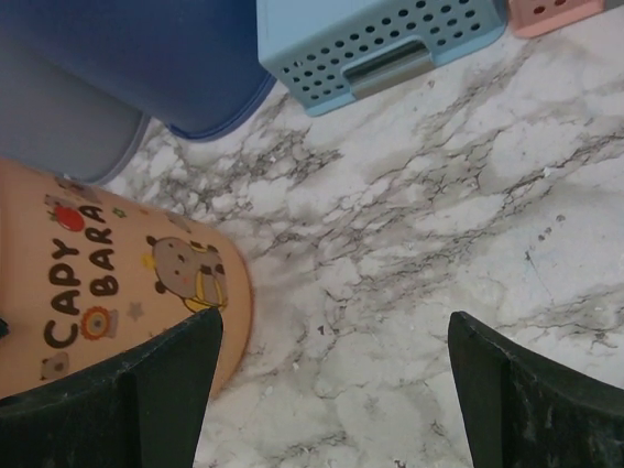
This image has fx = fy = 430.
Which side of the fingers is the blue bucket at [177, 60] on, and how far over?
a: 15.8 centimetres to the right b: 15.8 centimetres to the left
b
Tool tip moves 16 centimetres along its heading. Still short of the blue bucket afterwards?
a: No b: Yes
b
